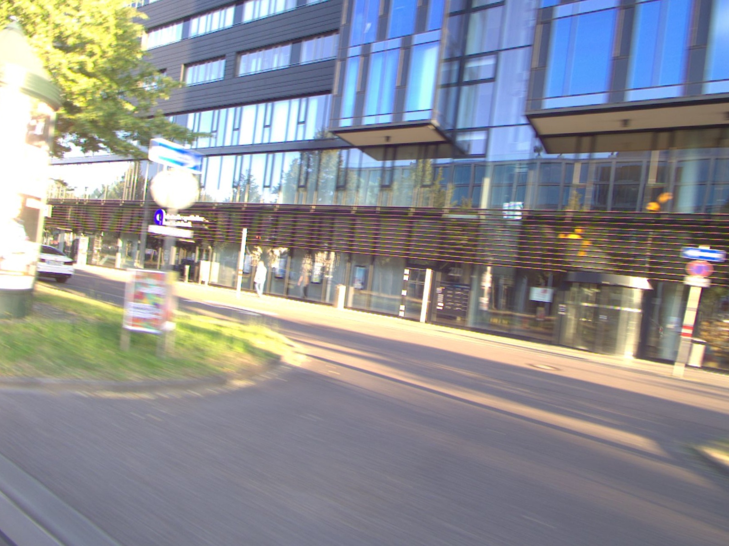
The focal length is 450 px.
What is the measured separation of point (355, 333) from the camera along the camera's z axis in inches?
548

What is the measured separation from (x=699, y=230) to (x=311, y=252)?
660 inches

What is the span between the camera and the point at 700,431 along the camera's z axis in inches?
274

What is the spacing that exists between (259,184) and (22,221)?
18.9m

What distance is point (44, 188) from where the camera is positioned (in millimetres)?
8968

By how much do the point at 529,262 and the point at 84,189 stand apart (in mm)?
35822

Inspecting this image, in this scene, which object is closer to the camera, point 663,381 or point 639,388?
point 639,388

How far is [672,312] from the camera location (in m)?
15.6

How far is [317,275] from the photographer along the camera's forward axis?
23.9 meters

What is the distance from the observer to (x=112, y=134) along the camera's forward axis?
41.6ft

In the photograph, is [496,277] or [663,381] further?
[496,277]

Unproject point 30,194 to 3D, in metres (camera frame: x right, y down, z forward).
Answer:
(-6.29, -1.42, 8.47)

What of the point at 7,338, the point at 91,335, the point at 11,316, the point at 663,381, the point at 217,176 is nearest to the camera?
the point at 7,338

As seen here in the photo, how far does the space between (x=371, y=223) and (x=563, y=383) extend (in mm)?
14453

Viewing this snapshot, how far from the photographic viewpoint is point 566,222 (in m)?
17.3

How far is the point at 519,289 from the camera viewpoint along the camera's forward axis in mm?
18317

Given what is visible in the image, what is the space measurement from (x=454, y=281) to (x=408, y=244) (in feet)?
10.4

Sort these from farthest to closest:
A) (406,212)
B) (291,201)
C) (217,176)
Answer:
(217,176)
(291,201)
(406,212)

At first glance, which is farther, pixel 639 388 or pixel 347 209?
pixel 347 209

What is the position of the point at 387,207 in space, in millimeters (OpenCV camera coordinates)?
(1114, -3049, 21871)

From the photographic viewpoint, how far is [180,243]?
2964 cm

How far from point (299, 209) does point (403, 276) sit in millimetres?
6833

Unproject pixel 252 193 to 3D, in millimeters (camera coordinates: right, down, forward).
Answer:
(-6687, -4558, 26893)
